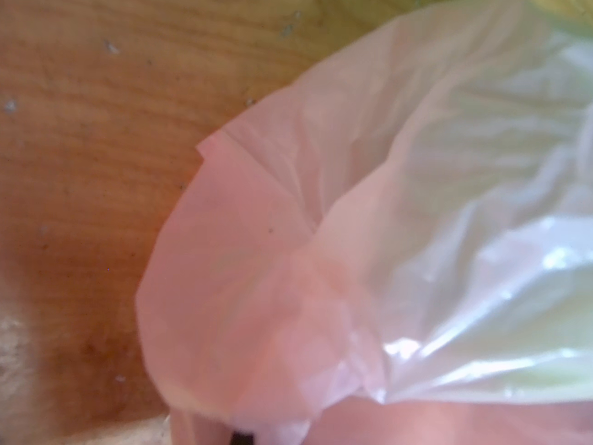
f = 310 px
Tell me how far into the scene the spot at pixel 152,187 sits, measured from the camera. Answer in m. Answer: Approximately 0.073 m.
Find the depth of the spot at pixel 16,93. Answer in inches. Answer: 2.2 in, roughly.
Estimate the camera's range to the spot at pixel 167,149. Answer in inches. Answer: It's 2.9 in away.
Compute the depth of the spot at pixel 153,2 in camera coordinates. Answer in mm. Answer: The depth is 65 mm.
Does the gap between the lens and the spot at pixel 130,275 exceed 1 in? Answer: Yep
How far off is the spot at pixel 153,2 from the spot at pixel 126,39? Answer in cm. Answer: Close to 1.0 cm.
